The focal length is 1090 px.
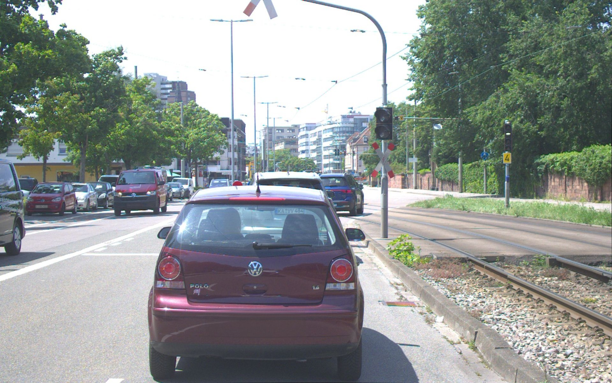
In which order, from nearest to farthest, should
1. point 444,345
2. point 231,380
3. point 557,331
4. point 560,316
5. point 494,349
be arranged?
point 231,380, point 494,349, point 444,345, point 557,331, point 560,316

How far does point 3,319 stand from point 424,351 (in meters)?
4.55

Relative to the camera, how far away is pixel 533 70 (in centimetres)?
6250

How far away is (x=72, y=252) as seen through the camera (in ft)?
72.5

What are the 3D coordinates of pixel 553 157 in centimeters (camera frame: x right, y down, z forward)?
(1395, -166, 6104)

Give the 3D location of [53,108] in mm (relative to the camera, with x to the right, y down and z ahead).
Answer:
(-13124, -4124, 57103)

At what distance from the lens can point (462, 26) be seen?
6600 centimetres

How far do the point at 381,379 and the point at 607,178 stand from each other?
4398cm

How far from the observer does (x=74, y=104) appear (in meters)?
58.3

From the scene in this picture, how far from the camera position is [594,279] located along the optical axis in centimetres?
1656

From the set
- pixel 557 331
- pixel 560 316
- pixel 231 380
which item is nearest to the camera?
pixel 231 380

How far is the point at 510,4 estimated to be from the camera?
65.7 metres

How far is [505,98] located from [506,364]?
185 feet

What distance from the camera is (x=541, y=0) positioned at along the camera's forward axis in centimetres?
6587

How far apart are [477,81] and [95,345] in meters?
61.9

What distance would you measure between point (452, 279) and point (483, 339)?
6.32 m

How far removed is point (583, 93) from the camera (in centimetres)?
6173

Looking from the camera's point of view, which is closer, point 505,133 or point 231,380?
point 231,380

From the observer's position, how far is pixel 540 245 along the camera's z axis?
2219 centimetres

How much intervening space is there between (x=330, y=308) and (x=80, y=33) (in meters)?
41.6

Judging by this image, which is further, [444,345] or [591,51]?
[591,51]

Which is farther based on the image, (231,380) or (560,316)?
(560,316)

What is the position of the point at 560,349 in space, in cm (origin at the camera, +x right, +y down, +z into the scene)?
(232, 145, 987)
